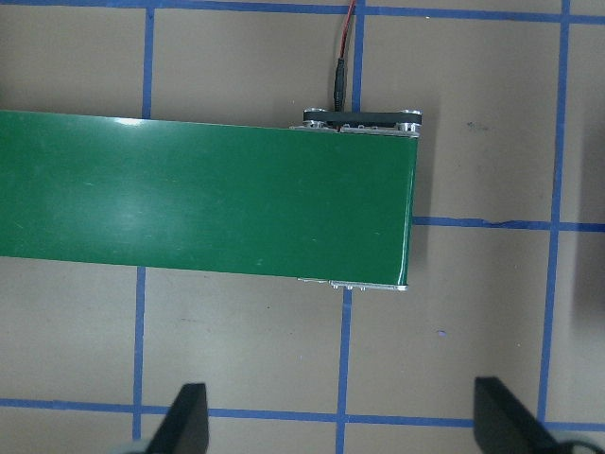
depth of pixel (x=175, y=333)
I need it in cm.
Approximately 52.0 cm.
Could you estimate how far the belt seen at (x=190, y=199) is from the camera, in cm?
The camera is 44.2 cm from the belt seen at (x=190, y=199).
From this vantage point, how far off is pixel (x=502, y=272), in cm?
It's about 51.5 cm away.
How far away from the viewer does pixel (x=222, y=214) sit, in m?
It's about 0.442 m away.
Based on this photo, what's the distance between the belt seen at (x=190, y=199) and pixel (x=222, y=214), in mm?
Approximately 36 mm.
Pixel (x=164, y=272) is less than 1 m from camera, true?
yep
